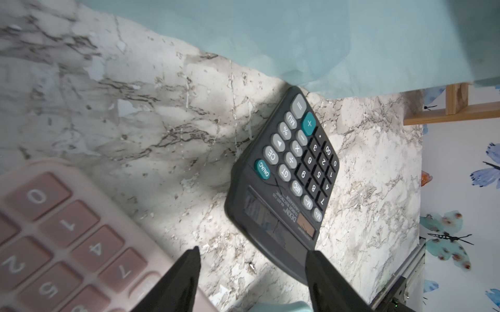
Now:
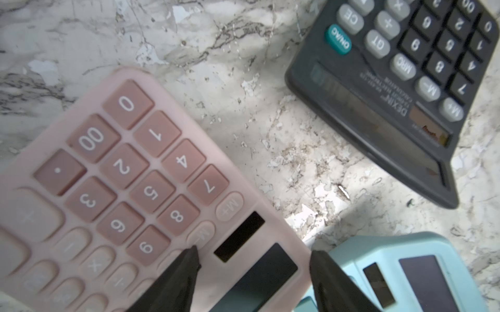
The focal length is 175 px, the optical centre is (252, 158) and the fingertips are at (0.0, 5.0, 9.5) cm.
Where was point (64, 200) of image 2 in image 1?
out of view
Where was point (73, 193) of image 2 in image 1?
out of view
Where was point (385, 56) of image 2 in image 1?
[288, 181]
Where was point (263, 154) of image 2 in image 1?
[191, 245]
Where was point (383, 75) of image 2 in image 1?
[285, 194]
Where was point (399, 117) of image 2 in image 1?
[291, 223]
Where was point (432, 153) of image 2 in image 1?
[305, 245]
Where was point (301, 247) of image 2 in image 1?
out of view
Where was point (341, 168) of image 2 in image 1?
[253, 249]
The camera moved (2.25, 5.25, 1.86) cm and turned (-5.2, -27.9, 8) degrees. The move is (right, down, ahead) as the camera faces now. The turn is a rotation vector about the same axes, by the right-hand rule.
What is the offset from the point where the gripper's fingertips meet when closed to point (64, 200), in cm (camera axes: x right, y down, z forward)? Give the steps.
Same point in image 1: out of view, so can't triangulate
Estimated depth ≈ 7.7 cm
Right of the camera = (x − centre x) × depth ÷ focal length = (64 − 252) × 7.7 ÷ 175 = -8.3 cm
Down from the camera = (y − centre y) × depth ÷ focal length = (200 − 158) × 7.7 ÷ 175 = 1.8 cm
From the fingertips = (right, down, depth) − fingertips = (-8.3, 1.8, 7.7) − (0.0, 5.0, 9.5) = (-8.3, -3.2, -1.8) cm
Between the fingers? no
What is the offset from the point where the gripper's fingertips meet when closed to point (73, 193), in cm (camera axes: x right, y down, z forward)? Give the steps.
Same point in image 1: out of view, so can't triangulate
Estimated depth ≈ 7.7 cm
Right of the camera = (x − centre x) × depth ÷ focal length = (73 − 252) × 7.7 ÷ 175 = -7.9 cm
Down from the camera = (y − centre y) × depth ÷ focal length = (193 − 158) × 7.7 ÷ 175 = 1.5 cm
From the fingertips = (right, down, depth) − fingertips = (-7.9, 1.5, 7.7) − (0.0, 5.0, 9.5) = (-7.9, -3.5, -1.8) cm
Between the fingers? no
